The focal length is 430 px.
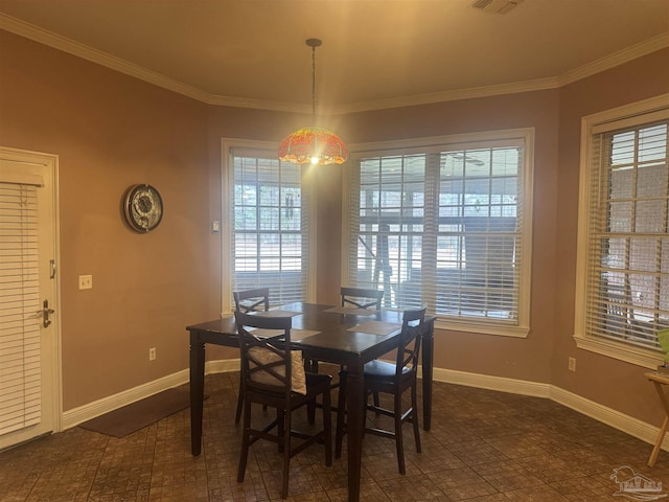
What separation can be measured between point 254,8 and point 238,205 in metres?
2.22

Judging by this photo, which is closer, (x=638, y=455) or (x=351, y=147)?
(x=638, y=455)

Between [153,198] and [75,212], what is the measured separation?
69 cm

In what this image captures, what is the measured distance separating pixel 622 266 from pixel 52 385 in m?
4.41

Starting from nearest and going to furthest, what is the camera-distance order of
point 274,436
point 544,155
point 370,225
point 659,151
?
point 274,436
point 659,151
point 544,155
point 370,225

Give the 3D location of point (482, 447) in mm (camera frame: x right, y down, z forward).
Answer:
(1030, 1365, 2986)

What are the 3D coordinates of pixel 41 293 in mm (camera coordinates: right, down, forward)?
(-2091, 302, 3059)

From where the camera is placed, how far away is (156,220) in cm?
388

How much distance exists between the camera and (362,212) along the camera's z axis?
186 inches

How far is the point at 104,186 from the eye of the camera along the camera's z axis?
346cm

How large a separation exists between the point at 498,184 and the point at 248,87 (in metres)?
2.56

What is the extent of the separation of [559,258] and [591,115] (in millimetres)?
1222

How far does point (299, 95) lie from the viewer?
4363 millimetres

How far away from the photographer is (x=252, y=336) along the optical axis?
2492 mm

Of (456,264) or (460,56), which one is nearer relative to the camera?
(460,56)

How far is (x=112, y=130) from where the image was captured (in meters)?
3.52

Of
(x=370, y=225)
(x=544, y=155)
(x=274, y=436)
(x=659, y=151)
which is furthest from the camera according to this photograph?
(x=370, y=225)

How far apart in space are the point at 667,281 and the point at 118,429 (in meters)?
4.13

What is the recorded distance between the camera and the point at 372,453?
2904mm

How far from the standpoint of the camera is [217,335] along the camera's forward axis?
2.79 metres

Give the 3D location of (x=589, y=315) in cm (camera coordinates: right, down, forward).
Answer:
(213, 54, 359)

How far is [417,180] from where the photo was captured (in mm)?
4441
